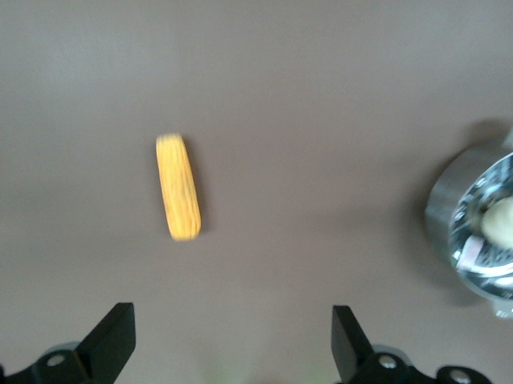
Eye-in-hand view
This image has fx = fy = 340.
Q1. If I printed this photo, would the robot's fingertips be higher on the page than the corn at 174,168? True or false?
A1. false

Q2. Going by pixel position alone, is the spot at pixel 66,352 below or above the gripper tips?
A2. below

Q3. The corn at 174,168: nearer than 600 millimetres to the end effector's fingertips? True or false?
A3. true

